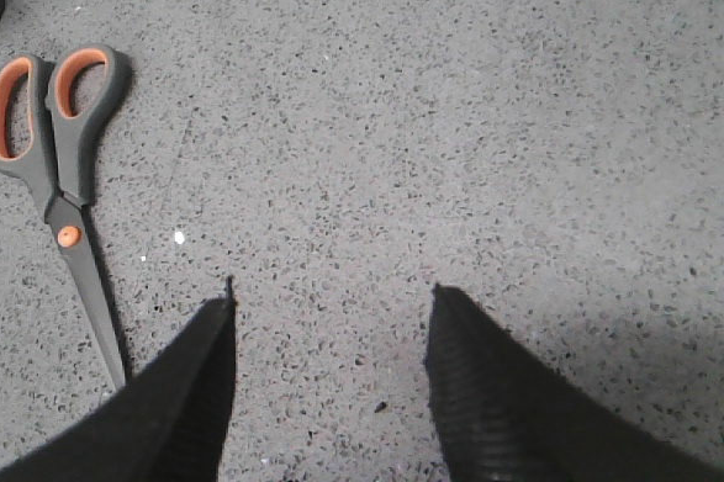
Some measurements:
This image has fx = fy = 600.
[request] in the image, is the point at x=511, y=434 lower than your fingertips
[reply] Yes.
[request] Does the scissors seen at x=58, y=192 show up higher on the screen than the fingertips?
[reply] Yes.
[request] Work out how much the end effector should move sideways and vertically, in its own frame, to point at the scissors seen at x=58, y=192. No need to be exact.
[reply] It's 0.13 meters to the left and 0.04 meters down in the gripper's frame.
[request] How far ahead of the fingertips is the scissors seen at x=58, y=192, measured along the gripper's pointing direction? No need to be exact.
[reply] Still 0.17 meters.
